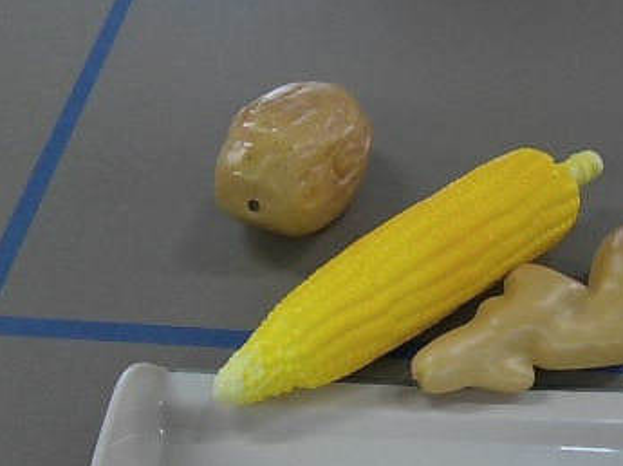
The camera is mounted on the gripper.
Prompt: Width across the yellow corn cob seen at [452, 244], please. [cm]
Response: The yellow corn cob seen at [452, 244] is approximately 4.3cm in width.

